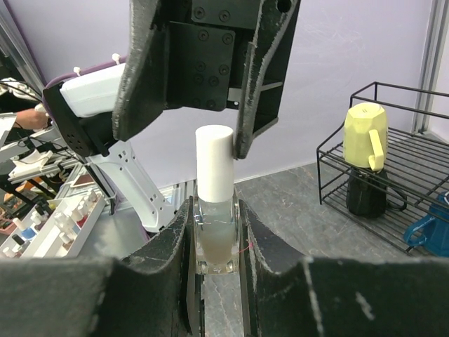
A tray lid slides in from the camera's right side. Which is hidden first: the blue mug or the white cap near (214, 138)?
the blue mug

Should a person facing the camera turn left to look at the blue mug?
yes

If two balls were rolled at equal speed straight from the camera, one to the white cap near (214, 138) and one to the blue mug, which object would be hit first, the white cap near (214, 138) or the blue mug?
the white cap

